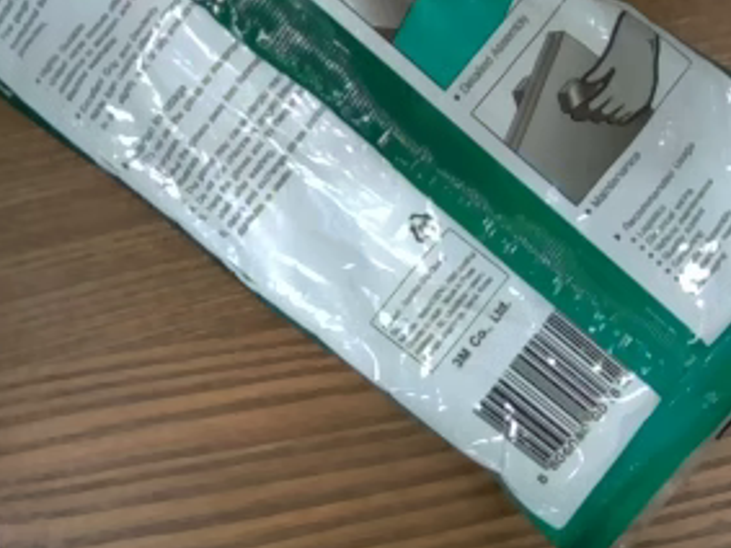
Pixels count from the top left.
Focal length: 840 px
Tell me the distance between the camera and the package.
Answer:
0.225 m
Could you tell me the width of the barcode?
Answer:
0.036 m
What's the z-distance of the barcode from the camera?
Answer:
0.232 m
